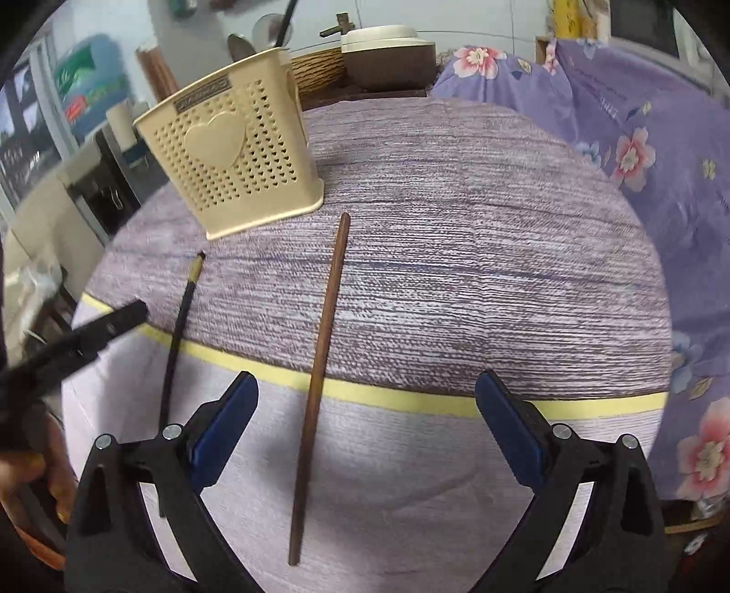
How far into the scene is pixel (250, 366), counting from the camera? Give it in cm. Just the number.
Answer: 16.2
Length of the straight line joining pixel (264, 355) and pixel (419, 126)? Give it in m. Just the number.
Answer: 0.368
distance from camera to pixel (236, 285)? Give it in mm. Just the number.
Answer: 210
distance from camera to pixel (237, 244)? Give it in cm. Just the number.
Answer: 24.3
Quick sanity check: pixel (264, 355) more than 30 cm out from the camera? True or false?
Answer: False
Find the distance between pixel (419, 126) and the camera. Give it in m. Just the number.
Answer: 0.352
